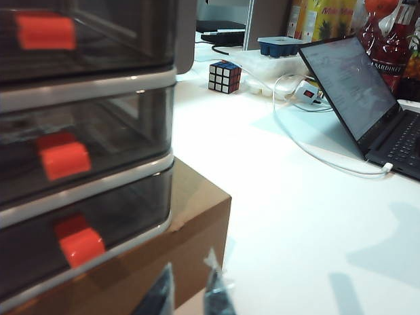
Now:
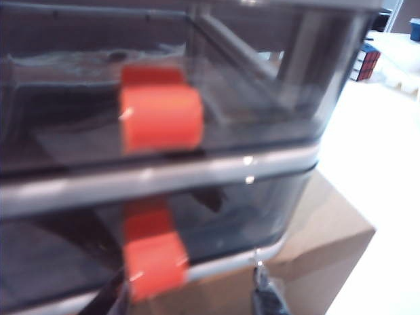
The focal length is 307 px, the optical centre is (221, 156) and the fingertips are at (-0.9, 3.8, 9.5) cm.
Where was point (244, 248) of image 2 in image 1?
[144, 229]
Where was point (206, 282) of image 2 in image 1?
[122, 256]
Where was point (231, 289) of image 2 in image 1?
[141, 258]
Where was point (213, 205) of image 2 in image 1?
[115, 207]
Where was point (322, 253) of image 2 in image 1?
[199, 220]
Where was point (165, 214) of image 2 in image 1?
[83, 218]
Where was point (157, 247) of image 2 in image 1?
[83, 234]
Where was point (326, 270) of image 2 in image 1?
[206, 232]
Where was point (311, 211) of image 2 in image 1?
[188, 197]
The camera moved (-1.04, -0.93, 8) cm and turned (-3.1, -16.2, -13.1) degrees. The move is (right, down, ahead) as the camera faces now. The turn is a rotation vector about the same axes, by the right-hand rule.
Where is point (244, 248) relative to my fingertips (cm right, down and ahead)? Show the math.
Match in image 1: (144, 229)
Lens distortion: small
With the camera's turn undone = (144, 229) rotated by (3.1, 16.2, 13.1) degrees = (220, 201)
Disparity in y = 201 - 248 = -47 px
Pixels from centre = 201 - 156 = 45 px
Depth = (focal length * move down - pixels from centre * move ahead) / disparity = (307 * (-0.93) - 45 * 8) / (-47) = (-285.51 - 360) / (-47) = -645.51 / (-47) = 13.7 cm
Right of the camera = (x - centre x) * depth / focal length = (244 - 221) * 13.7 / 307 = 1.0 cm
Down from the camera = (y - centre y) * depth / focal length = (248 - 156) * 13.7 / 307 = 4.1 cm
From the fingertips = (right, down, depth) - fingertips = (1.0, 4.1, 13.7) - (-0.9, 3.8, 9.5) = (1.9, 0.3, 4.2) cm
Between the fingers? no
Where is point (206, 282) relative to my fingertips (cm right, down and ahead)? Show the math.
Match in image 1: (122, 256)
Lens distortion: small
With the camera's turn undone = (122, 256) rotated by (3.1, 16.2, 13.1) degrees = (195, 219)
Disparity in y = 219 - 282 = -63 px
Pixels from centre = 219 - 156 = 63 px
Depth = (focal length * move down - pixels from centre * move ahead) / disparity = (307 * (-0.93) - 63 * 8) / (-63) = (-285.51 - 504) / (-63) = -789.51 / (-63) = 12.5 cm
Right of the camera = (x - centre x) * depth / focal length = (206 - 221) * 12.5 / 307 = -0.6 cm
Down from the camera = (y - centre y) * depth / focal length = (282 - 156) * 12.5 / 307 = 5.1 cm
From the fingertips = (right, down, depth) - fingertips = (-0.6, 5.1, 12.5) - (-0.9, 3.8, 9.5) = (0.3, 1.3, 3.0) cm
Between the fingers? no
